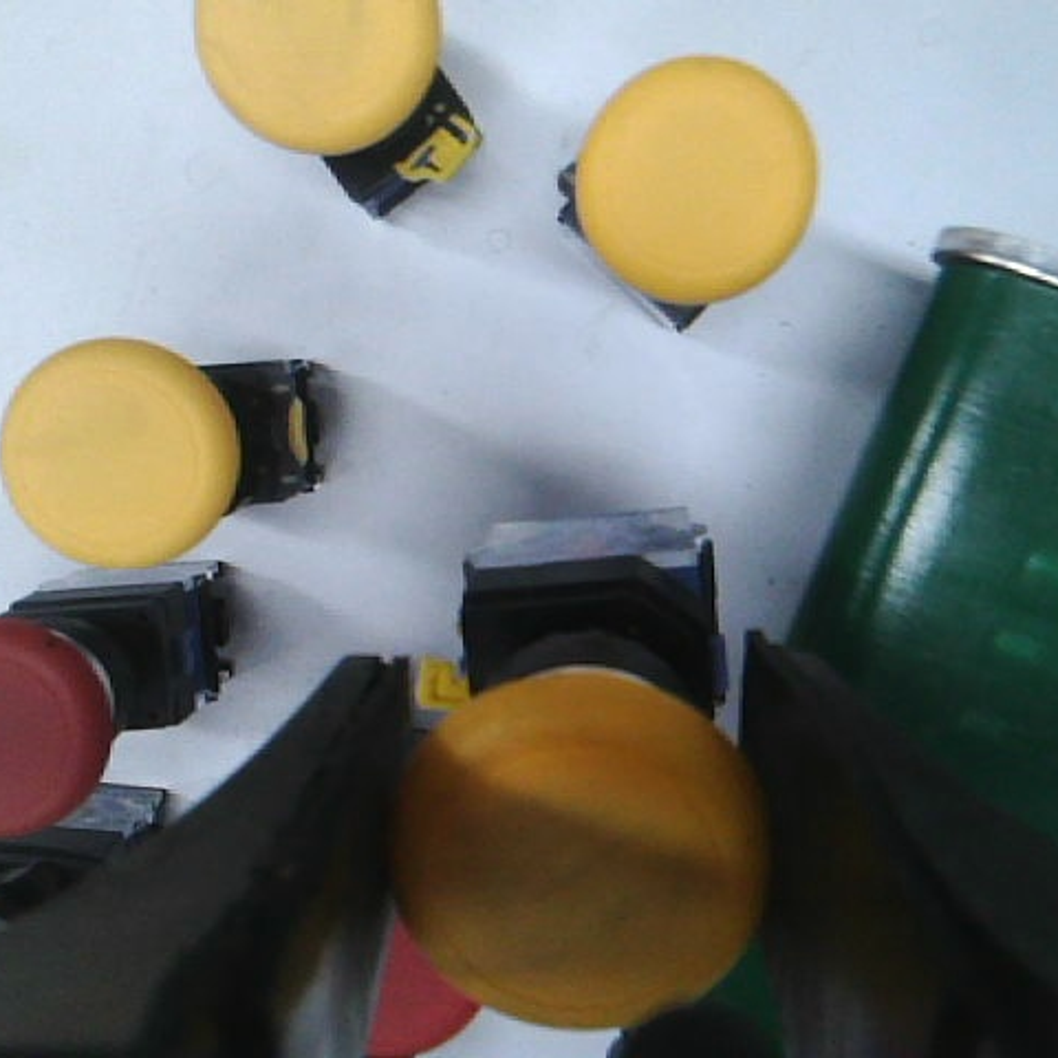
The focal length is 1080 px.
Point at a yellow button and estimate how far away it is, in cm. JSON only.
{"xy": [117, 450], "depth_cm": 17.6}
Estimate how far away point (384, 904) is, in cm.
11.3
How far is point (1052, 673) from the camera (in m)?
0.188
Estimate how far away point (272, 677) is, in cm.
25.9
